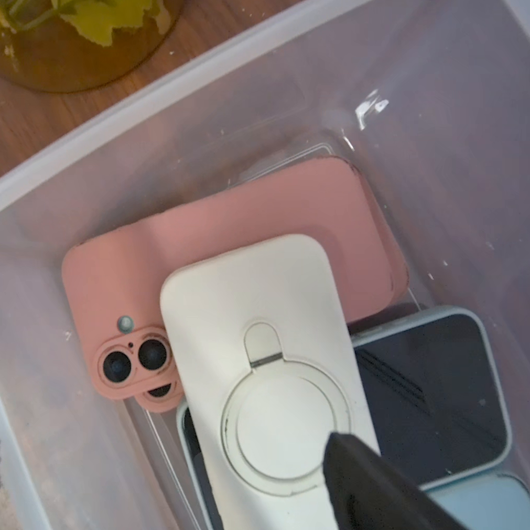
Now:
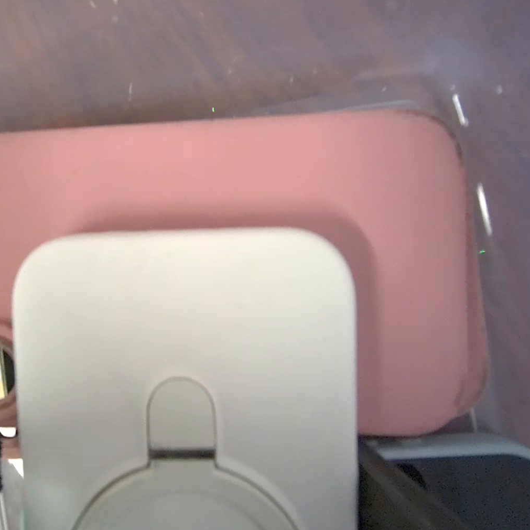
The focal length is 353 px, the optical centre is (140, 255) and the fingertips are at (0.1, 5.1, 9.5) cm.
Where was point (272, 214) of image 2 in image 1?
[275, 229]
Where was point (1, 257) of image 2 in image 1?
[139, 292]
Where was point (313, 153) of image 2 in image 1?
[284, 192]
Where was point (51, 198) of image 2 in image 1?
[159, 254]
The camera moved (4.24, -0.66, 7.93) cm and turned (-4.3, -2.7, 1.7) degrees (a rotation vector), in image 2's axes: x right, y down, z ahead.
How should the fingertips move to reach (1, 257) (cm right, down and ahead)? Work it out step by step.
Same point in image 1: (139, 292)
Lens distortion: small
Without the rotation = (139, 292) rotated by (4.3, 2.7, -1.7) degrees = (156, 265)
Shift in x = 156 - 1 = 155 px
Pixels from centre = 156 - 140 = 16 px
Depth = (focal length * move right - pixels from centre * move ahead) / shift = (353 * 4.24 - 16 * 7.93) / 155 = (1496.72 - 126.88) / 155 = 1369.84 / 155 = 8.8 cm
Right of the camera = (x - centre x) * depth / focal length = (1 - 140) * 8.8 / 353 = -3.5 cm
Down from the camera = (y - centre y) * depth / focal length = (257 - 255) * 8.8 / 353 = 0.0 cm
Offset = (right, down, depth) - fingertips = (-3.5, 0.0, 8.8) - (0.1, 5.1, 9.5) = (-3.6, -5.1, -0.7) cm
Between the fingers? no
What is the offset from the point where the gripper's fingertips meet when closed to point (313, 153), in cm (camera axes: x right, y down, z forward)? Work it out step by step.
Same point in image 1: (284, 192)
Lens distortion: small, but non-square pixels can throw off triangulation
Depth ≈ 8.8 cm
Right of the camera = (x - centre x) * depth / focal length = (313 - 140) * 8.8 / 353 = 4.3 cm
Down from the camera = (y - centre y) * depth / focal length = (153 - 255) * 8.8 / 353 = -2.5 cm
Offset = (right, down, depth) - fingertips = (4.3, -2.5, 8.8) - (0.1, 5.1, 9.5) = (4.2, -7.6, -0.7) cm
Between the fingers? no
